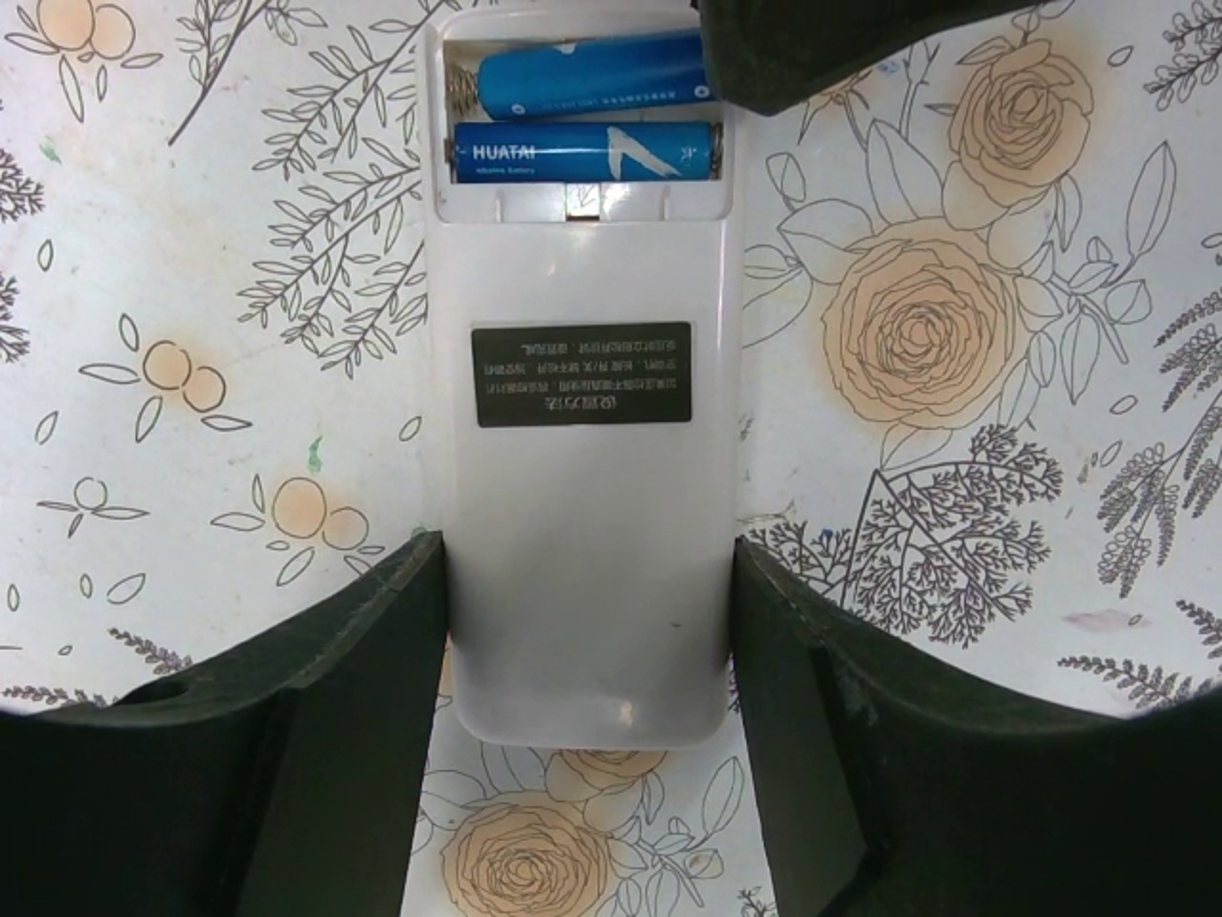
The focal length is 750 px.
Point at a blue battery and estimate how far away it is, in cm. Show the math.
Pixel: (638, 151)
Edge pixels: (453, 152), (715, 152)
Size in the image = 715 − 453 = 262 px
Actual size ≈ 4.3 cm
Depth = focal length × actual size / size in the image = 750 × 4.3 / 262 = 12.3 cm
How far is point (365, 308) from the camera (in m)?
0.142
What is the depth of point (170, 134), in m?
0.133
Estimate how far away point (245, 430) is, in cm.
14.6
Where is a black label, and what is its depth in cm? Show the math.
Pixel: (575, 373)
Edge pixels: (477, 377), (690, 372)
Size in the image = √((690 − 477)² + (377 − 372)²) = 213 px
Actual size ≈ 3.6 cm
Depth = focal length × actual size / size in the image = 750 × 3.6 / 213 = 12.7 cm
